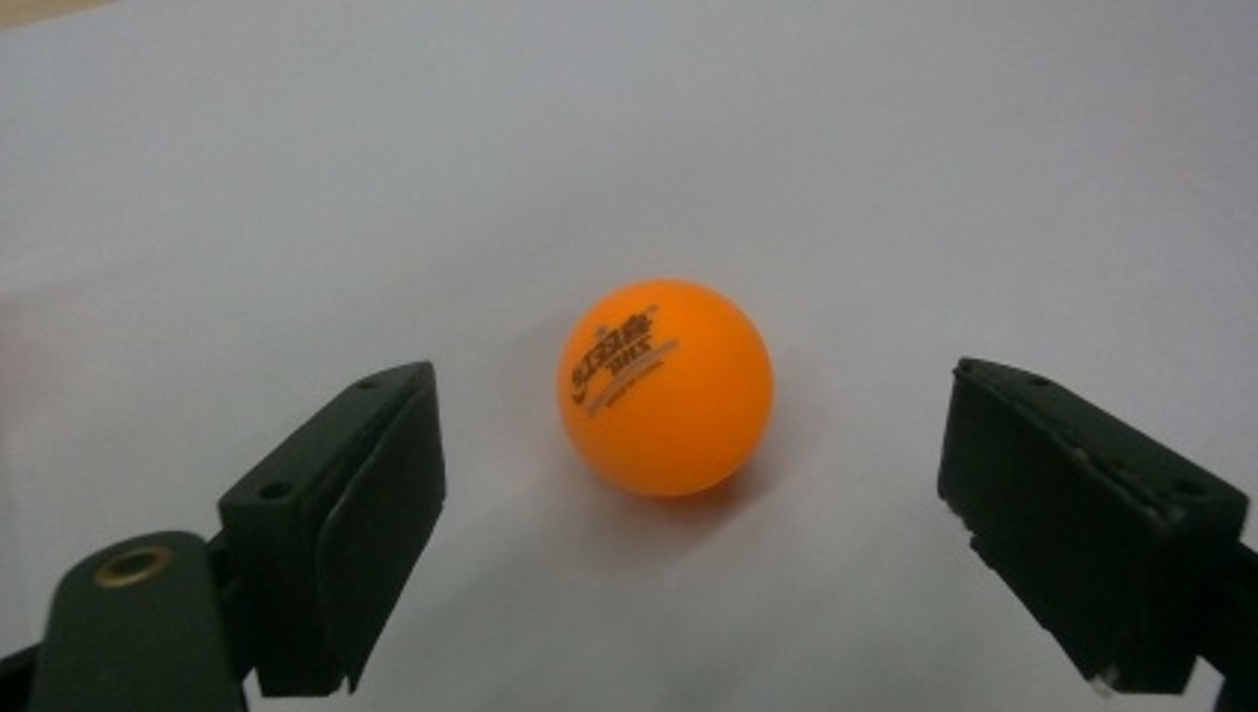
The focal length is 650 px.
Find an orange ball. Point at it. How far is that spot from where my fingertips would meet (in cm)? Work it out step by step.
Where the fingertips would meet: at (684, 399), depth ≈ 11.4 cm
Orange ball: at (666, 372), depth ≈ 10.5 cm
Forward = object depth − fingertip depth = 10.5 − 11.4 = -0.9 cm
Right of the fingertips ≈ -0.4 cm
Down from the fingertips ≈ -0.5 cm
Distance = √(forward² + right² + down²) = √((-0.9)² + (-0.4)² + (-0.5)²) = 1.1 cm
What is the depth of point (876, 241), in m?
0.170
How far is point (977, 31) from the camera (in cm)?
22.1
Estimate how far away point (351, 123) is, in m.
0.187
